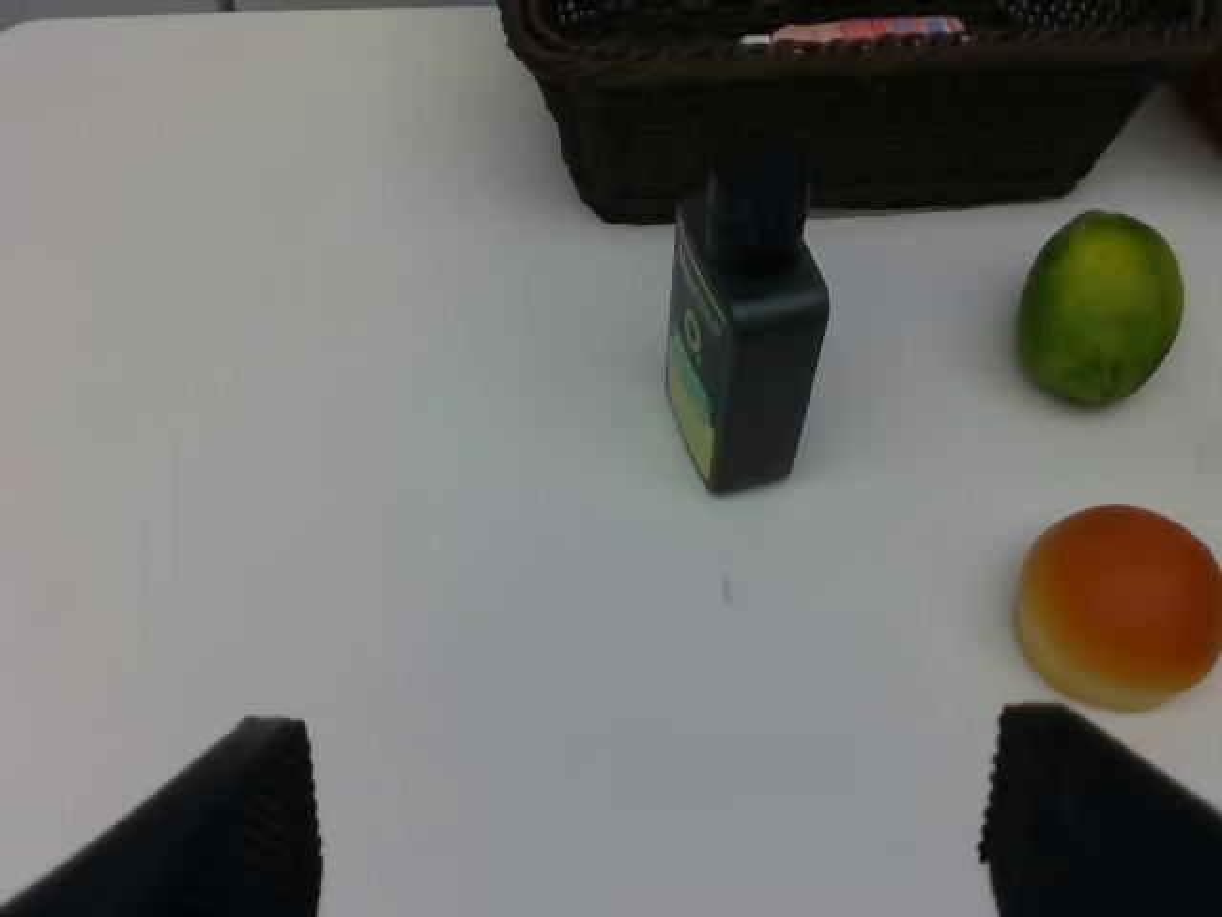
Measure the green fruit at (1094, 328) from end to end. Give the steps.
True span: about 7.3 cm
Edge pixels: (1070, 401), (1132, 216)
Apparent span = sqrt((1132 - 1070)^2 + (401 - 216)^2) = 195 px
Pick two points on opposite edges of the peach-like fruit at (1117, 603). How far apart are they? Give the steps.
True span: about 6.4 cm
Edge pixels: (1117, 507), (1117, 709)
Apparent span = 709 - 507 = 202 px
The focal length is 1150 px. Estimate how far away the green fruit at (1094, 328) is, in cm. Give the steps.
Depth = focal length * true span / apparent span = 1150 * 7.3 / 195 = 43.1 cm
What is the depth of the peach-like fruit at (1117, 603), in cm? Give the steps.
Depth = focal length * true span / apparent span = 1150 * 6.4 / 202 = 36.4 cm
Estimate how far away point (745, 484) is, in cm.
43.0
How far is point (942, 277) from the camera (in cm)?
50.9
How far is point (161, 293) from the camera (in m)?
0.494
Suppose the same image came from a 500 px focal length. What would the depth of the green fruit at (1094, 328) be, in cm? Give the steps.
Depth = focal length * true span / apparent span = 500 * 7.3 / 195 = 18.7 cm
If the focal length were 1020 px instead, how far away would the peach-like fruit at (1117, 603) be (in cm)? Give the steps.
Depth = focal length * true span / apparent span = 1020 * 6.4 / 202 = 32.3 cm
